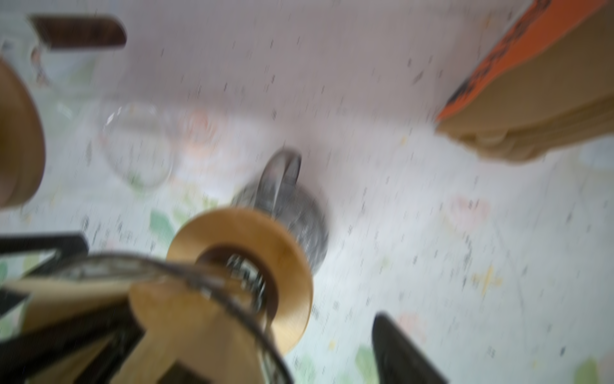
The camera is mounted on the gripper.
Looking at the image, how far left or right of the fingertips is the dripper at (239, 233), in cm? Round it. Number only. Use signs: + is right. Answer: -4
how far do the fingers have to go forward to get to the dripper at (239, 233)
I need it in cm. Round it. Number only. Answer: 5
